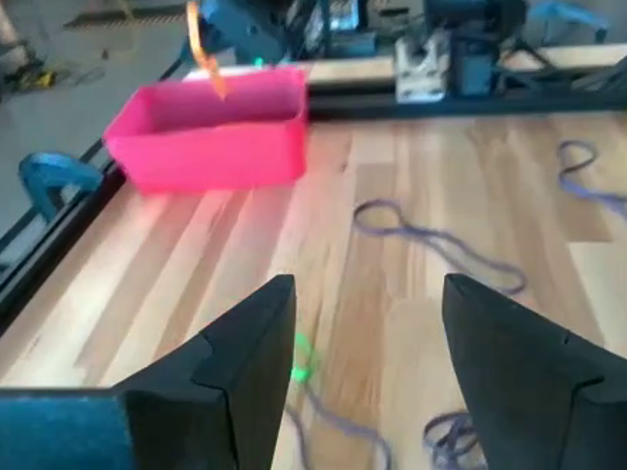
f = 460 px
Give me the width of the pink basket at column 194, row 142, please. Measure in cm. 17.6 cm
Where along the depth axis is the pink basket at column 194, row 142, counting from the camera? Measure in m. 0.407 m
